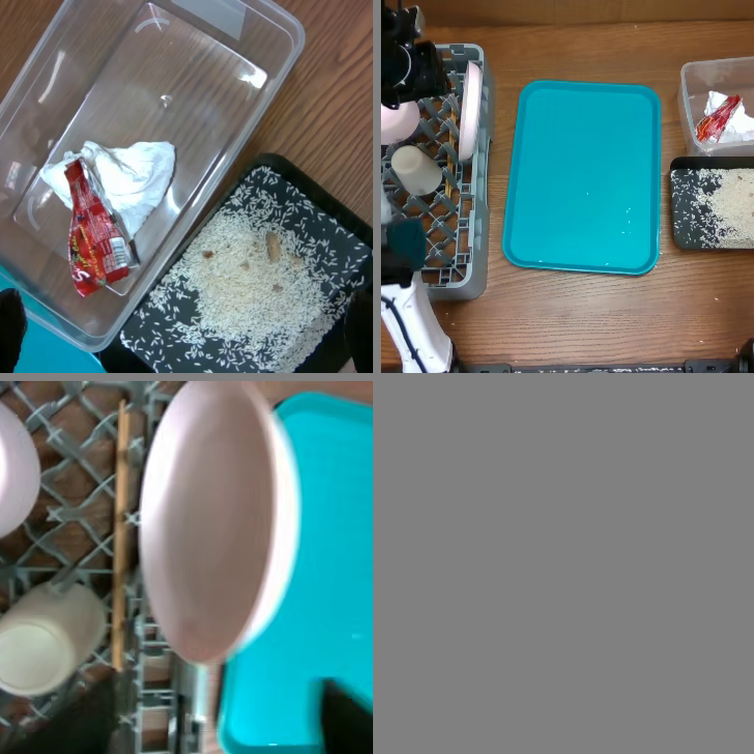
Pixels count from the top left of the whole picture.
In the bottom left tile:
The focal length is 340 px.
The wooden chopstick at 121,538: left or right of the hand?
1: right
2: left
2: left
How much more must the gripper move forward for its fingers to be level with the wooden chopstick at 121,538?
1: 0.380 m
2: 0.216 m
2: 0.216 m
